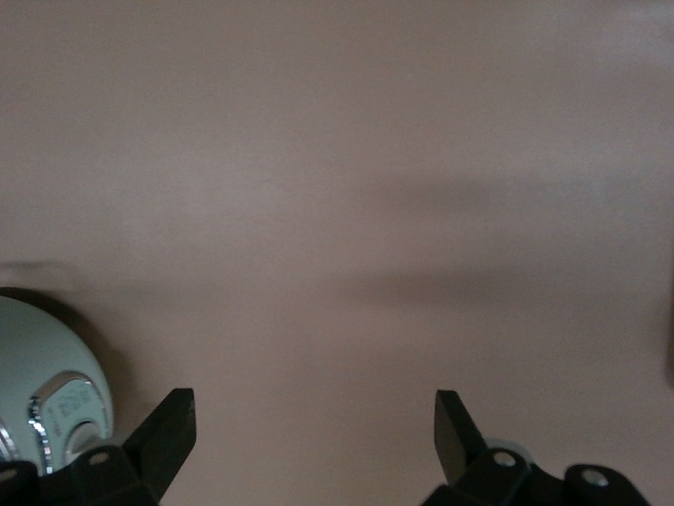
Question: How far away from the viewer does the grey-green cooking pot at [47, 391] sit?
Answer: 34.1 centimeters.

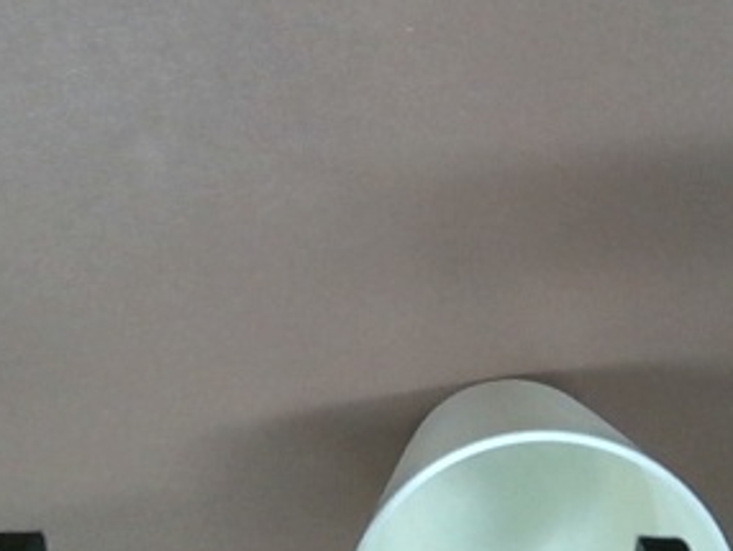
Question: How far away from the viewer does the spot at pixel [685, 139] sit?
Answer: 25.5 centimeters.

